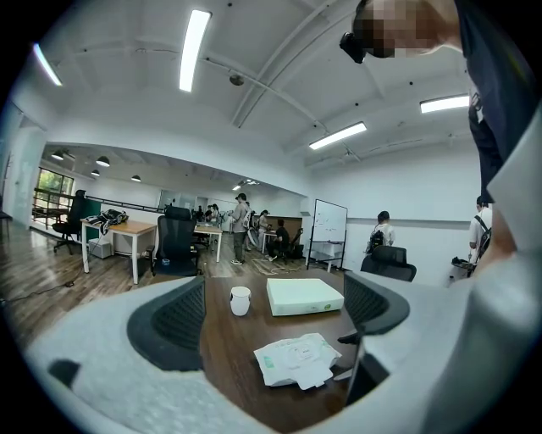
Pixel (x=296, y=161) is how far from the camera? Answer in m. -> 3.96 m
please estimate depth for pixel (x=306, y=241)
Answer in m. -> 4.05 m
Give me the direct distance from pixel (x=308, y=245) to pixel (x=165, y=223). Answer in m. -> 3.67 m
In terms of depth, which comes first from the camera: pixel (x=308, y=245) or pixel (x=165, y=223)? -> pixel (x=165, y=223)
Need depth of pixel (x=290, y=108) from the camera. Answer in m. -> 2.23 m
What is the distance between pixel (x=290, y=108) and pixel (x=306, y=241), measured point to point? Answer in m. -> 3.67 m
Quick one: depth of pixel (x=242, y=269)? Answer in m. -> 2.57 m
